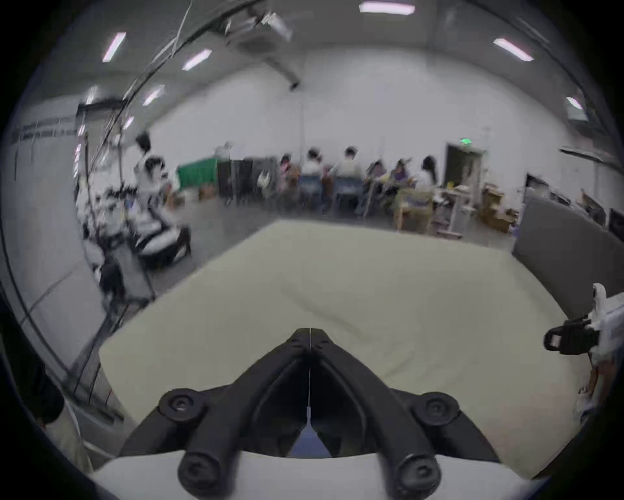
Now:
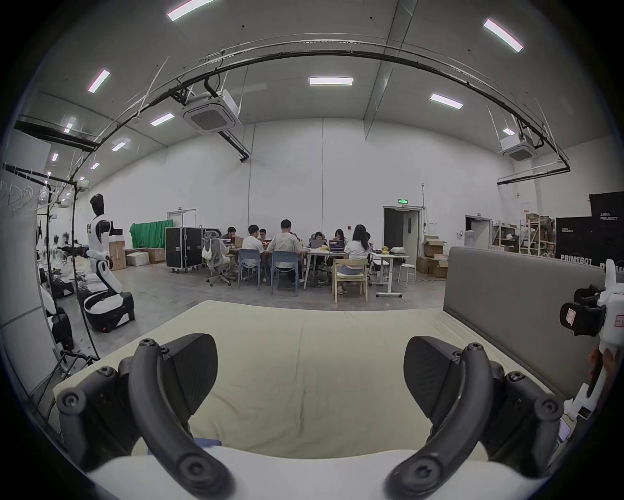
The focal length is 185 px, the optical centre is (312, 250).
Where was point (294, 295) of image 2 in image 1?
[359, 222]
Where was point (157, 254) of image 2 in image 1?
[207, 190]
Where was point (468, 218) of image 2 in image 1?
[529, 175]
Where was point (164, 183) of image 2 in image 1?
[208, 121]
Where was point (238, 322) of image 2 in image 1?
[322, 239]
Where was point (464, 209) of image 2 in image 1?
[526, 165]
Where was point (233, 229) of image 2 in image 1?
[287, 159]
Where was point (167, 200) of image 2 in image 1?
[213, 136]
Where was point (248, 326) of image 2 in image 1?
[335, 243]
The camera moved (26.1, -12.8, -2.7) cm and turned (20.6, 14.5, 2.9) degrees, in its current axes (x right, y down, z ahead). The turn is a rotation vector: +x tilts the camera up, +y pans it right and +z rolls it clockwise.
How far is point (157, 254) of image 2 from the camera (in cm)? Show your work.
In image 1: (207, 190)
Lens distortion: too large to triangulate
Estimated depth: about 542.6 cm
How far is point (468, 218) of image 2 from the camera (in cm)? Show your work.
In image 1: (529, 175)
Lens distortion: too large to triangulate
Estimated depth: about 575.1 cm
